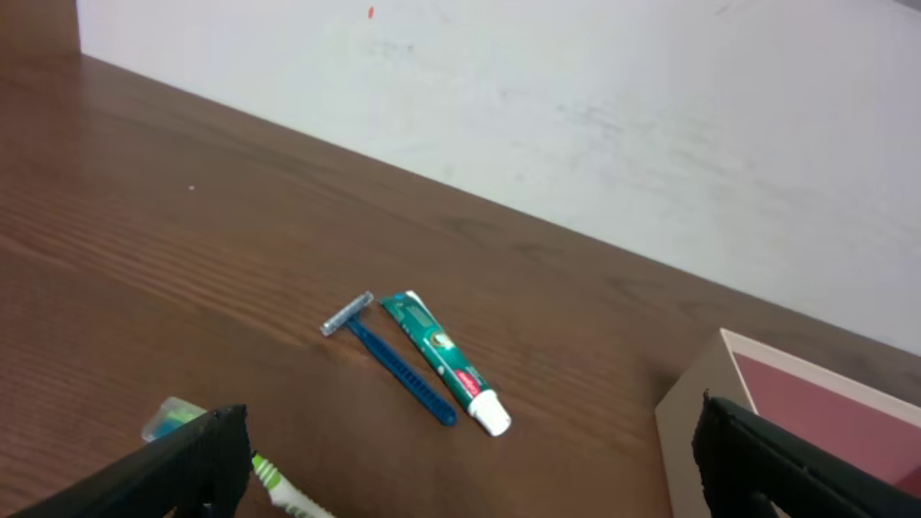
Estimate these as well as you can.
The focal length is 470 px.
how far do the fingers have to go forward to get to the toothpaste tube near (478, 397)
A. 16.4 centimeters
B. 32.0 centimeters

A

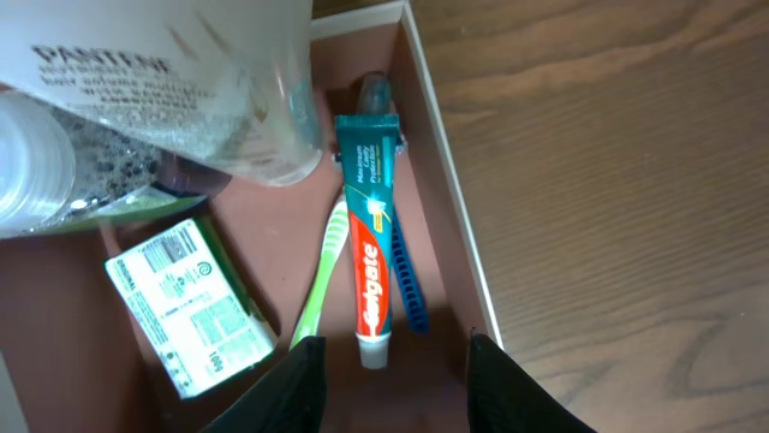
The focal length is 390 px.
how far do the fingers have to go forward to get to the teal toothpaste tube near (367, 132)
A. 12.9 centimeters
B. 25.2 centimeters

A

